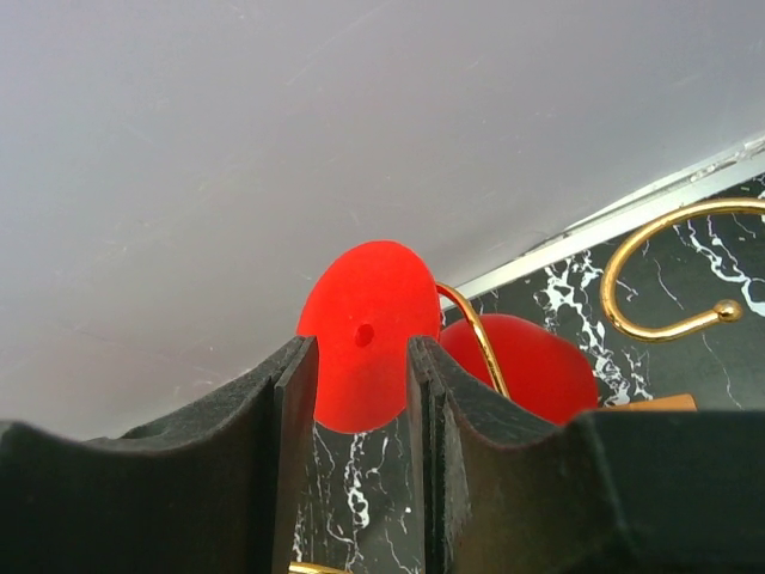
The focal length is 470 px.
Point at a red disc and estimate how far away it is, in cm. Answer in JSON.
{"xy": [375, 298], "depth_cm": 18.0}
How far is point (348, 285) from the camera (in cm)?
18.9
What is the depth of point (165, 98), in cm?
29.9
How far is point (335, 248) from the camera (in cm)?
46.6
